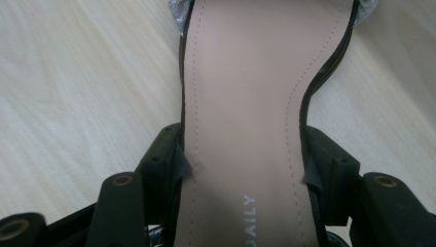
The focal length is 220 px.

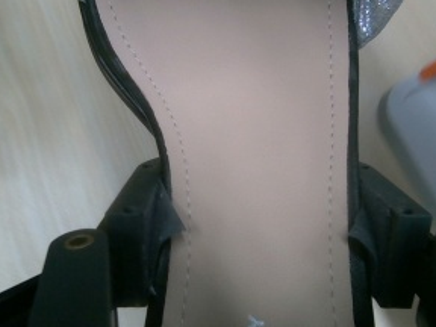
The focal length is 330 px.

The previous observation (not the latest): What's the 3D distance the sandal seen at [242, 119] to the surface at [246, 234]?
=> I'd say 3.8 centimeters.
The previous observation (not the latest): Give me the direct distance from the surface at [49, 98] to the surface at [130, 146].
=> It's about 5.5 centimeters.
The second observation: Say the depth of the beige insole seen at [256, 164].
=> 8.6 centimeters from the camera.
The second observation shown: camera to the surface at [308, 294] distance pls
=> Roughly 7.9 centimeters.
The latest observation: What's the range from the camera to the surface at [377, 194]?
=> Estimated at 7.7 centimeters.
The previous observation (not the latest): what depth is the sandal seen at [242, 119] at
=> About 7.9 centimeters from the camera.
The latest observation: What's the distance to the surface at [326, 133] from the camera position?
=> Around 8.6 centimeters.
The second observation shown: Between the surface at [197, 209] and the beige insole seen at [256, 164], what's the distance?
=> The distance is about 1.9 centimeters.
